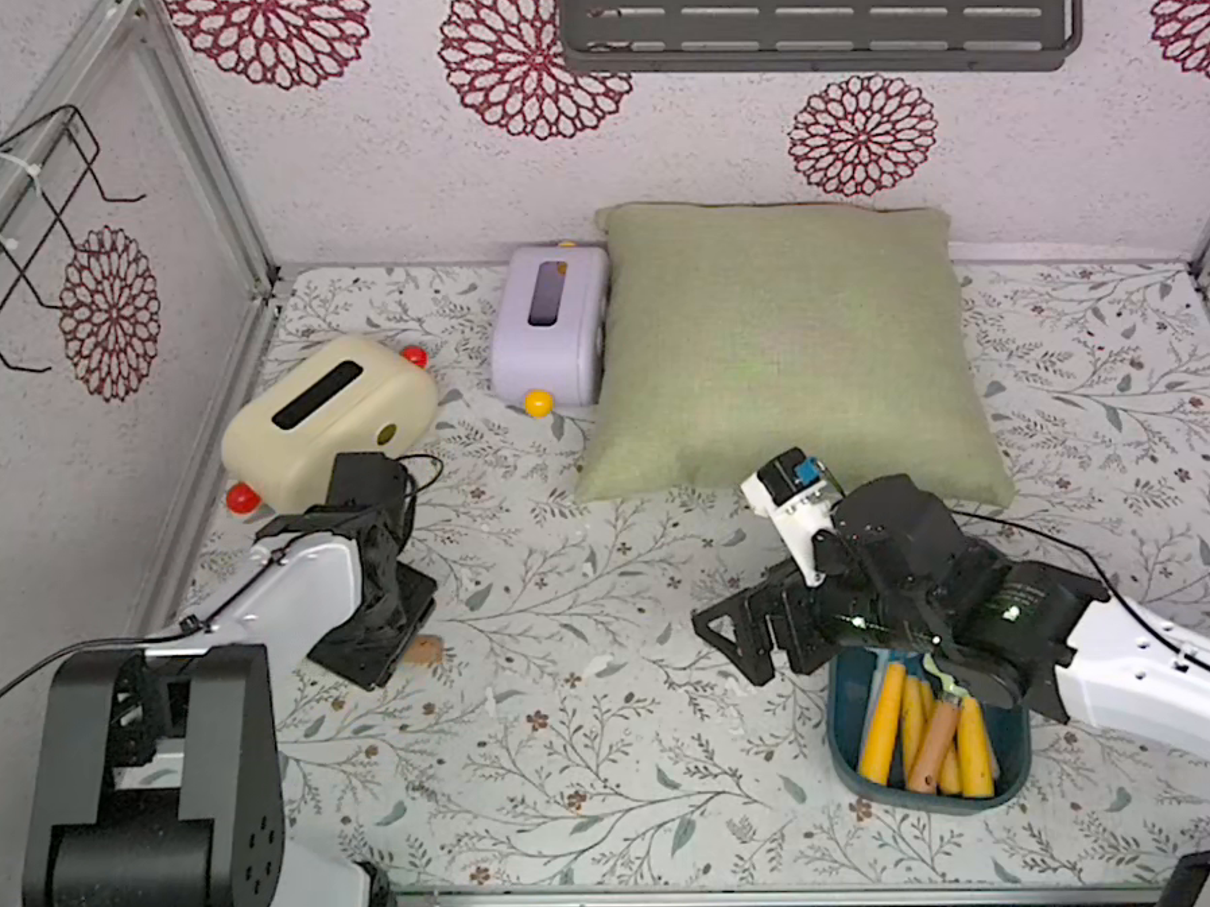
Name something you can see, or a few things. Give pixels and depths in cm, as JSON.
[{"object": "purple toy toaster box", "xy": [554, 309], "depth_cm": 106.7}]
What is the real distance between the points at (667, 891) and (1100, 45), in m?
0.923
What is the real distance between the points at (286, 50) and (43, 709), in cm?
78.2
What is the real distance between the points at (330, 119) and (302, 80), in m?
0.052
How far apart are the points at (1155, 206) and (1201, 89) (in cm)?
16.9
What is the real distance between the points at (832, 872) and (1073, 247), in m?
0.817
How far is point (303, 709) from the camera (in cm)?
89.5
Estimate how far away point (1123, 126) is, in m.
1.148
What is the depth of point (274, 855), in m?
0.476
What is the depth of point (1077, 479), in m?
1.052
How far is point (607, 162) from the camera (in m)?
1.171
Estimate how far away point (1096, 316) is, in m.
1.199
